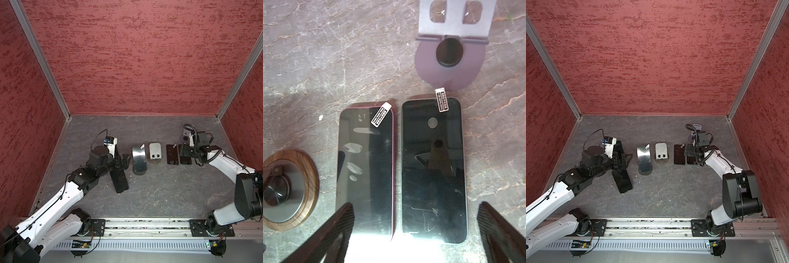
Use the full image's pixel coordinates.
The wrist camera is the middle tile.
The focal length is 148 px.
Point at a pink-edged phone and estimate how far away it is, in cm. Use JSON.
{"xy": [364, 172], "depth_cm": 17.4}
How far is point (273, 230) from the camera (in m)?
0.192
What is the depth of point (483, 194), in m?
0.162
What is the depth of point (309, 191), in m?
0.184
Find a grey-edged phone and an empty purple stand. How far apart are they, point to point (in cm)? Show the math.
Grey-edged phone: pixel (433, 172), depth ≈ 16.4 cm
Empty purple stand: pixel (450, 59), depth ≈ 18.0 cm
Gap in the image plane ≈ 12.7 cm
Depth gap = 18.0 - 16.4 = 1.6 cm
Total distance = sqrt(gap in the image plane^2 + depth gap^2) = sqrt(12.7^2 + 1.6^2) = 12.8 cm
